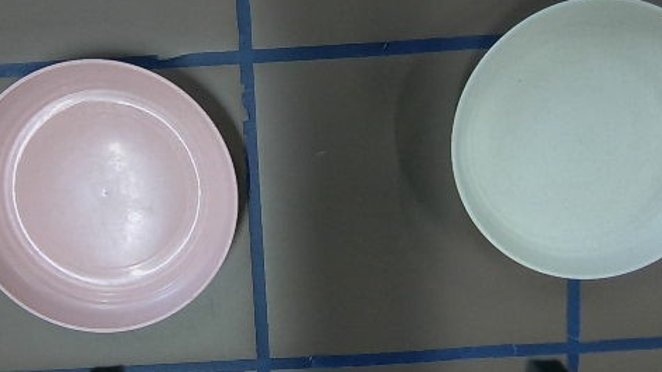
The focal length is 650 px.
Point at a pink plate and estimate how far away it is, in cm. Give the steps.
Pixel: (100, 201)
Endpoints: (98, 61), (98, 330)
Span in the image = 330 - 61 = 269 px
Real span ~ 20.4 cm
Depth = focal length * real span / span in the image = 650 * 20.4 / 269 = 49.3 cm
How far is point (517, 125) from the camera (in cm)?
47.4
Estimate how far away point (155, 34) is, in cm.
47.5
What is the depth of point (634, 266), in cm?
47.3
